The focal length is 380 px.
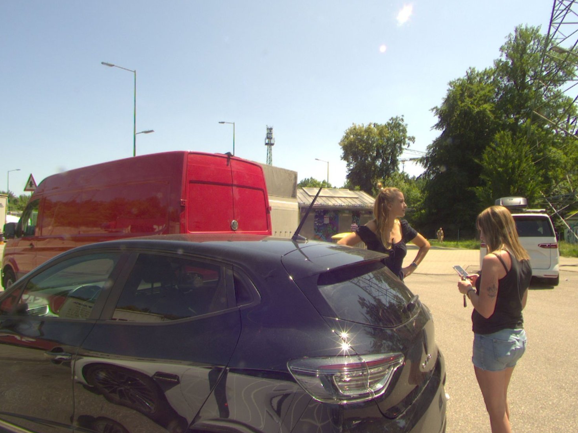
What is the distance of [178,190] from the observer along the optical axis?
5.00 m

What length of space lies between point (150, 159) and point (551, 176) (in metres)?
55.3

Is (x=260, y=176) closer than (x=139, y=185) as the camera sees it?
No

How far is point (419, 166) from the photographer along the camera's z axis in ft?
184

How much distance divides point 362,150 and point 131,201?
58768mm

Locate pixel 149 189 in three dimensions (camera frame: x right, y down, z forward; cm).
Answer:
(-191, -36, 535)

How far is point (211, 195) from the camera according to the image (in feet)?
17.4

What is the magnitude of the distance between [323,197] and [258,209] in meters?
24.4

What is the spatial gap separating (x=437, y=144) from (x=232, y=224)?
5233 cm

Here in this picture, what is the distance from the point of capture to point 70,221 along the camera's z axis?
6.65 m

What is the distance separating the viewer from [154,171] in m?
5.32

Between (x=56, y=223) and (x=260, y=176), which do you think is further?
(x=56, y=223)

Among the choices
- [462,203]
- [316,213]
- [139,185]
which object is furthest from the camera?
[462,203]

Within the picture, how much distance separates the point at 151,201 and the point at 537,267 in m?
4.56

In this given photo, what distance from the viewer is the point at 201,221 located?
513cm

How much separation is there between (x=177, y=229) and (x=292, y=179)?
16.2 ft

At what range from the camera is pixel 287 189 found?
932 centimetres

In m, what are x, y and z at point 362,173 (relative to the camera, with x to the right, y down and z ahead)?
(12.53, -7.06, 65.71)

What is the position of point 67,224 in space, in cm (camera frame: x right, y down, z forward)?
(-378, 13, 668)

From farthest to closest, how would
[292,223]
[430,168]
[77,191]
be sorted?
[430,168] → [292,223] → [77,191]

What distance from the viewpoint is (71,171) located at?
6.94 m

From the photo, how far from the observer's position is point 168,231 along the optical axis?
16.3ft
